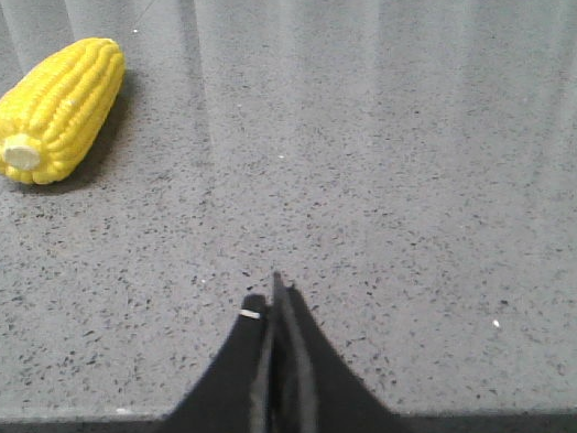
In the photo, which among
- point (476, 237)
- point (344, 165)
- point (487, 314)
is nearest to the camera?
point (487, 314)

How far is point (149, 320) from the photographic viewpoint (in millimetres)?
206

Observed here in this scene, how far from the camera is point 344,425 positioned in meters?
0.070

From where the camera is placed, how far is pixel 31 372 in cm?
18.7

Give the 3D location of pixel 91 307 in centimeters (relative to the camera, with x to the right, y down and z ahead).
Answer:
(-7.7, 3.6, 21.2)

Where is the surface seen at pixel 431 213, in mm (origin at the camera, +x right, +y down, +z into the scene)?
(67, -2, 259)

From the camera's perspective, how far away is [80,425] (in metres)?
0.173

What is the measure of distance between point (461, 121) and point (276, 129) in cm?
11.4

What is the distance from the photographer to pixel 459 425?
17.5cm

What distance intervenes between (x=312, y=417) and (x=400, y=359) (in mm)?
125

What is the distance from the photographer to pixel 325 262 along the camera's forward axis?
0.757ft

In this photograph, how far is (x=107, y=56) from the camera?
0.350 m

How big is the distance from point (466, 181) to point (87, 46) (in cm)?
25.2

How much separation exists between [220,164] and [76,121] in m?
0.079

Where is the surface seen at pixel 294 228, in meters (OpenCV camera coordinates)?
(0.003, 0.006, 0.251)

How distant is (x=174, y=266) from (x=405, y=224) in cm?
10.6

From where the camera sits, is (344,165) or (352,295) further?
(344,165)

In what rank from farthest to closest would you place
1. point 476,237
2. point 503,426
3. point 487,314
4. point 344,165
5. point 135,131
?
point 135,131 → point 344,165 → point 476,237 → point 487,314 → point 503,426

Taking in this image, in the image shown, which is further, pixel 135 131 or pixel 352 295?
pixel 135 131

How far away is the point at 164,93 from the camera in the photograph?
15.36 inches

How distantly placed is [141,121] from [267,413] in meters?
0.304

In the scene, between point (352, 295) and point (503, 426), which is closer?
point (503, 426)

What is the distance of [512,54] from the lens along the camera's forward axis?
1.427 feet
